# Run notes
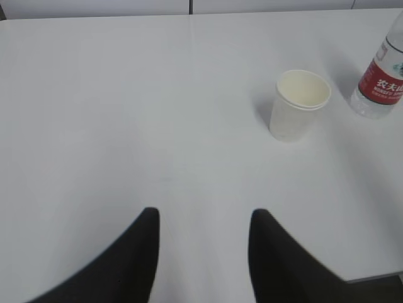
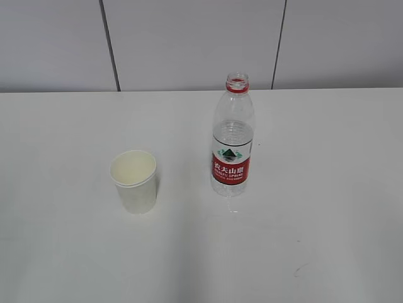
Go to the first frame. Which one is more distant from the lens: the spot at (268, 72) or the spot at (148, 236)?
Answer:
the spot at (268, 72)
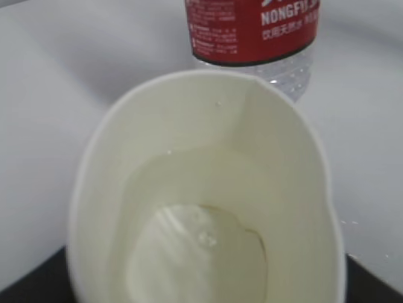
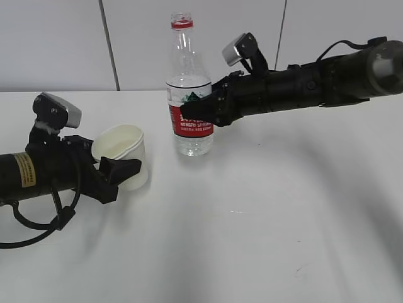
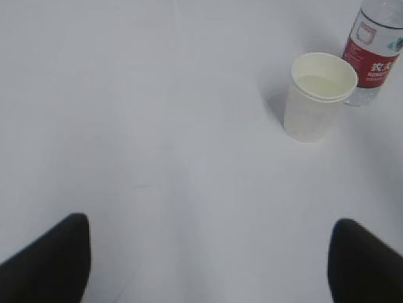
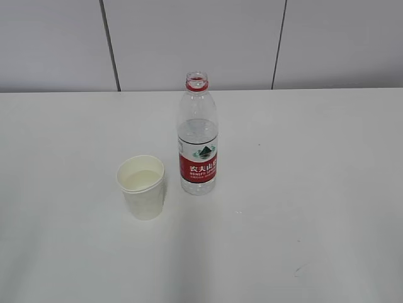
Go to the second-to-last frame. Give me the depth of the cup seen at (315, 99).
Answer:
401 mm
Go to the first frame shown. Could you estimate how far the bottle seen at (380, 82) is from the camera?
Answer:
447 mm
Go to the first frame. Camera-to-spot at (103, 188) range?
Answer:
404 mm
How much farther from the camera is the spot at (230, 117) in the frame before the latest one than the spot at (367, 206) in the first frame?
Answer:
80 mm
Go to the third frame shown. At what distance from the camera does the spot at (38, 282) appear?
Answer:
79 mm
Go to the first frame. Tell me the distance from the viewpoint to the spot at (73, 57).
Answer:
574 mm
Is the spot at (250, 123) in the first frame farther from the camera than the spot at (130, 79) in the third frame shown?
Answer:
yes
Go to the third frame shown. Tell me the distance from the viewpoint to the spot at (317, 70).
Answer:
355 mm
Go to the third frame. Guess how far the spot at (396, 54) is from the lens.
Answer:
387 mm
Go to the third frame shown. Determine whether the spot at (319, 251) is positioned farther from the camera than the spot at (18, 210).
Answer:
no
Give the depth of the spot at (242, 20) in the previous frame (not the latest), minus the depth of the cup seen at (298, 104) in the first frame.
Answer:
217 mm
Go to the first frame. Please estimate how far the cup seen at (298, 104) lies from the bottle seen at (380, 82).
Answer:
148 mm
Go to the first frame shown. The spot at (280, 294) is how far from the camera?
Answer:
83 mm
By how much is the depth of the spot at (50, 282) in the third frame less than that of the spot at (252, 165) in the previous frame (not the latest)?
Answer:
358 mm
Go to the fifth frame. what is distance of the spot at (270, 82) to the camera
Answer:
523 mm
